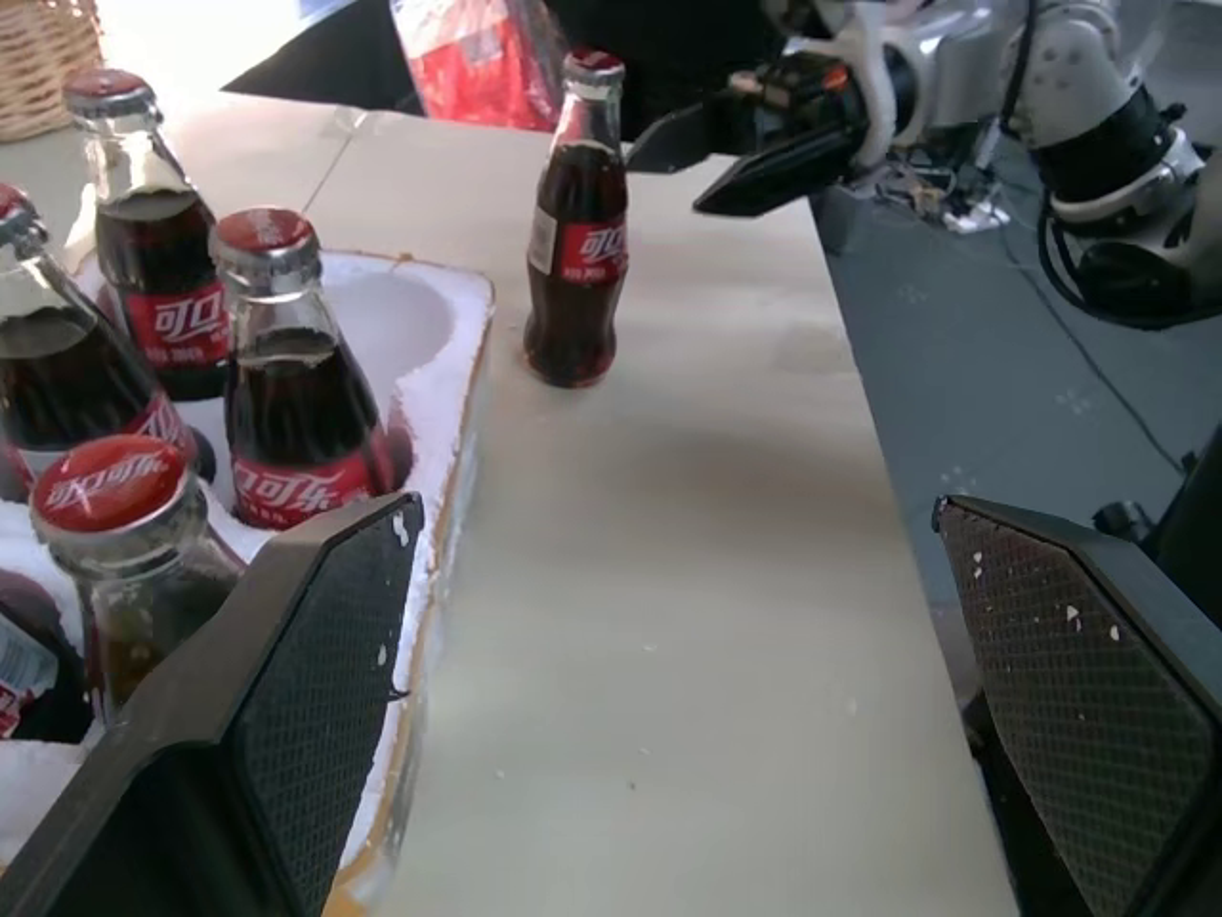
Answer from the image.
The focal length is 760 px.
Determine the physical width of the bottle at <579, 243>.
~4.6 cm
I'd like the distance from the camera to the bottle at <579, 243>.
~37.7 cm
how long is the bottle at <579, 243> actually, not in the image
~17.3 cm
